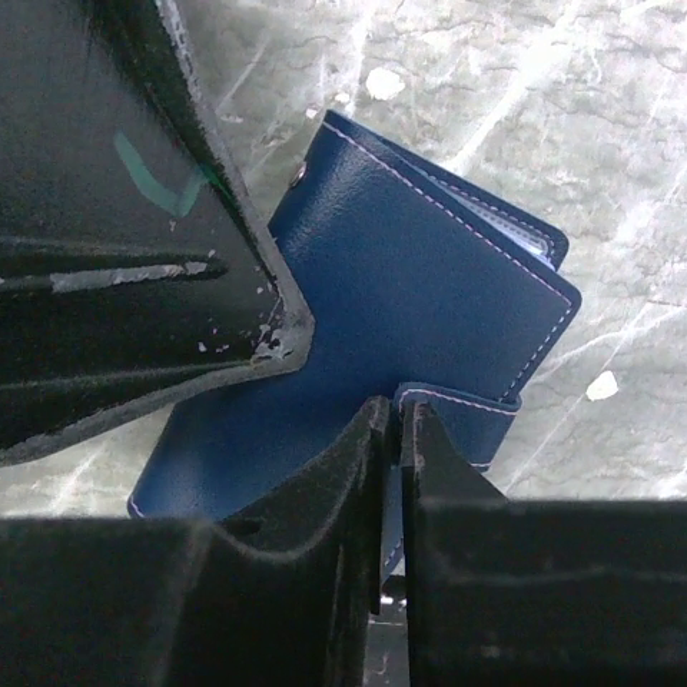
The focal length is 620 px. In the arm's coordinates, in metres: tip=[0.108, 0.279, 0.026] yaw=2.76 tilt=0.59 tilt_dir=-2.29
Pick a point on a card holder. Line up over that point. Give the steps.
Card holder: at (407, 272)
Going straight down, the gripper lands at: (384, 383)
Offset right in the image ≈ 0.003 m
Offset up in the image ≈ 0.033 m
Image right, in the arm's axes = (cos(yaw), sin(yaw)) = (cos(2.76), sin(2.76)) = (-0.928, 0.372)
Image up, in the arm's axes = (-sin(yaw), cos(yaw)) = (-0.372, -0.928)
Move = offset right × image right + offset up × image up = 0.003 × (-0.928, 0.372) + 0.033 × (-0.372, -0.928) = (-0.015, -0.030) m
New position = tip + move = (0.108, 0.279) + (-0.015, -0.030) = (0.093, 0.249) m
Distance to move = √((-0.015)² + (-0.030)²) = 0.034 m
Lined up to begin with (within 0.02 m)? 0.034 ≥ 0.02, so no
